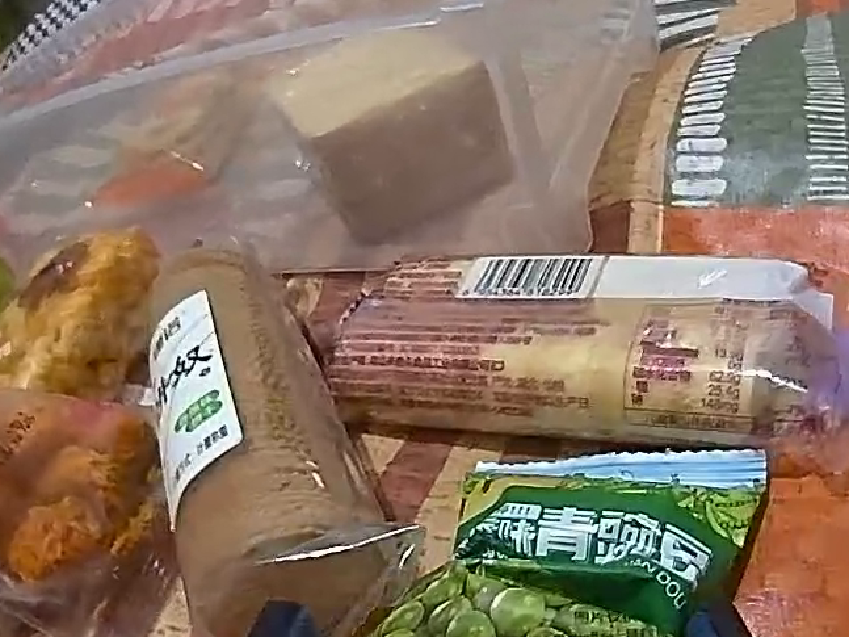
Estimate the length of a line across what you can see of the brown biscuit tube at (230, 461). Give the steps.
Actual size ≈ 3.7 cm
Edge pixels: (162, 476), (350, 437)
Size in pixels = √((350 − 162)² + (476 − 437)²) = 192 px
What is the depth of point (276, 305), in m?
0.18
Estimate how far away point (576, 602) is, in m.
0.12
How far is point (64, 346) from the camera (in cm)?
20.0
